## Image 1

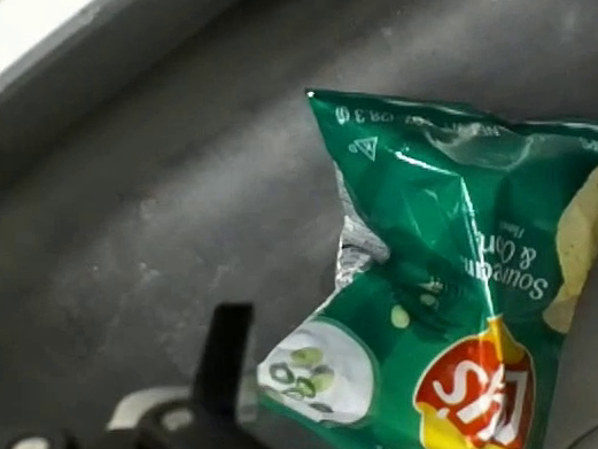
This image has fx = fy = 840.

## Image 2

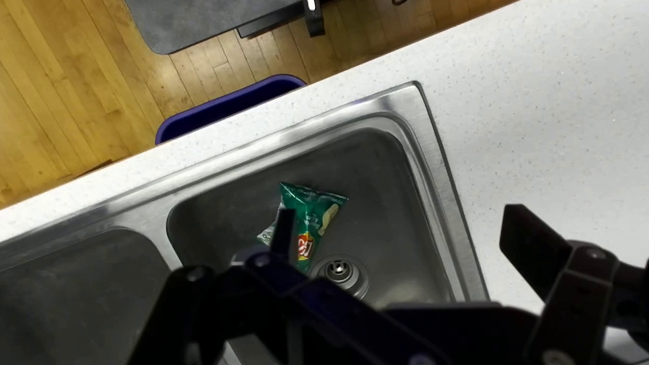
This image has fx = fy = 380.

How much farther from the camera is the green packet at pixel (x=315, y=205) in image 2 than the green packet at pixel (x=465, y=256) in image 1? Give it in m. 0.354
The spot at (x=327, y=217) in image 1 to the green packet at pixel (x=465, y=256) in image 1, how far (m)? 0.078
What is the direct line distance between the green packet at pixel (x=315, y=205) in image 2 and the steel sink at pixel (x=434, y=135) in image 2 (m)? 0.223
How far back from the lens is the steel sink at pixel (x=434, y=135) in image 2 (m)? 0.500
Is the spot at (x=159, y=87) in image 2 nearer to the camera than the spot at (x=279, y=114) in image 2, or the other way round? spot at (x=279, y=114) in image 2
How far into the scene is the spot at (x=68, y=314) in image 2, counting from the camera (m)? 0.726
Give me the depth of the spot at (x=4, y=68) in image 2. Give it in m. 1.285
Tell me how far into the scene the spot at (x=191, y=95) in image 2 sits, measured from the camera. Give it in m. 1.330
